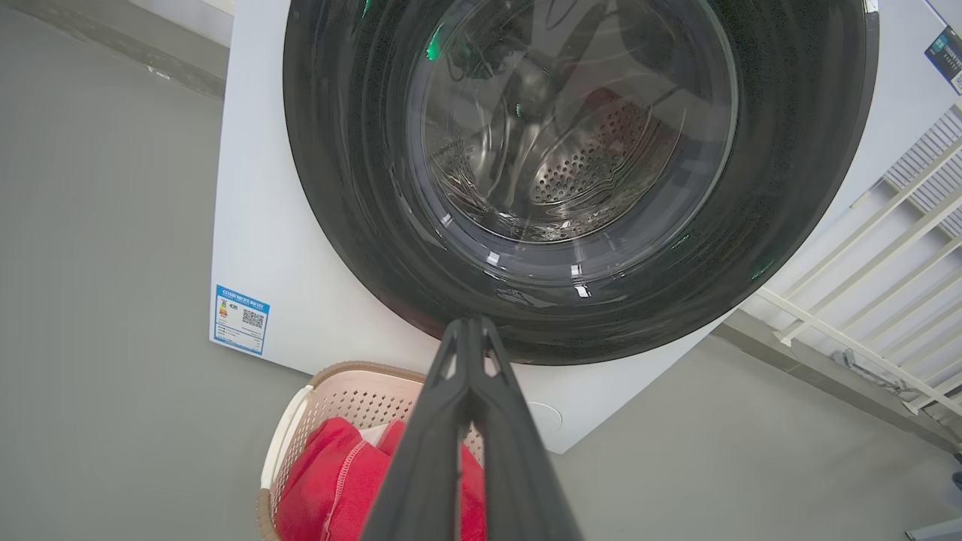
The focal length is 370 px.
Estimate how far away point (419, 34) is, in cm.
28.7
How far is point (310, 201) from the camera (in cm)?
33.6
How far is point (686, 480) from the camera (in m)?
0.72
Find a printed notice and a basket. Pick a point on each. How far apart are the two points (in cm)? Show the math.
Printed notice: pixel (238, 310), depth ≈ 44.8 cm
Basket: pixel (365, 393), depth ≈ 44.6 cm
Difference across the image ≈ 18.6 cm
Depth difference = 44.8 - 44.6 = 0.2 cm
Distance = √(difference across the image² + depth difference²) = √(18.6² + 0.2²) = 18.6 cm
